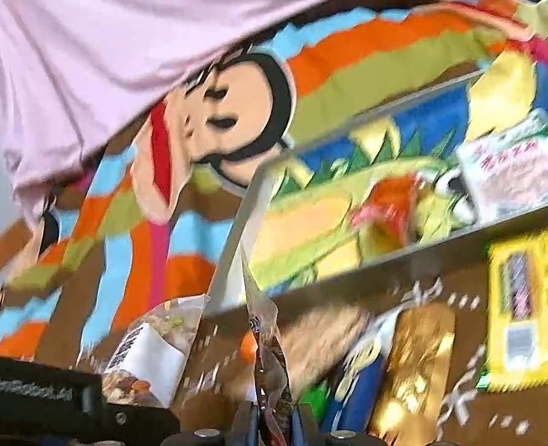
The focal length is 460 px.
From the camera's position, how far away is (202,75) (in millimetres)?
745

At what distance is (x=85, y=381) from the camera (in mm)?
121

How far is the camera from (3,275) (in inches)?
30.02

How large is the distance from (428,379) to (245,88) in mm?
544

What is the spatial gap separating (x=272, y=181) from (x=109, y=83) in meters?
0.512

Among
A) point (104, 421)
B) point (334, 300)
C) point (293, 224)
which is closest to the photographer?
point (104, 421)

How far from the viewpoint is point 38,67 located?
3.021ft

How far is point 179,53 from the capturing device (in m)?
0.768

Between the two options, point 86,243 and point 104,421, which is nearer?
point 104,421

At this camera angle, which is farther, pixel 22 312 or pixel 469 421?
pixel 22 312

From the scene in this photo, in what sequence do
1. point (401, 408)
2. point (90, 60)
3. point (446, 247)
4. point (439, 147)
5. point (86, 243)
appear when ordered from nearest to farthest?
1. point (401, 408)
2. point (446, 247)
3. point (439, 147)
4. point (86, 243)
5. point (90, 60)

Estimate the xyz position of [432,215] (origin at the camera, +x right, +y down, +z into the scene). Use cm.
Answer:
(13.0, -0.9, 36.6)

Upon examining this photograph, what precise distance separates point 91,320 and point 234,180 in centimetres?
25.1

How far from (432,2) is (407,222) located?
20.16 inches

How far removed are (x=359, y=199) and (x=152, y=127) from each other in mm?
432

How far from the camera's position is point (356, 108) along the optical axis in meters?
0.557

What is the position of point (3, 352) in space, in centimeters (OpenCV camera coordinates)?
(-34.9, 15.2, 49.9)

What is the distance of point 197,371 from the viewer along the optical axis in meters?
0.369

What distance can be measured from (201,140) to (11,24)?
2.283ft

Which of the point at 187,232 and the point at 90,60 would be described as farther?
the point at 90,60

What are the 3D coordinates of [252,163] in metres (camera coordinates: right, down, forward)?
(-0.028, -0.079, 0.604)

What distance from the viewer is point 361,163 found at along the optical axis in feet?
1.653

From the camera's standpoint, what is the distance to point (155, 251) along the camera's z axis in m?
0.566
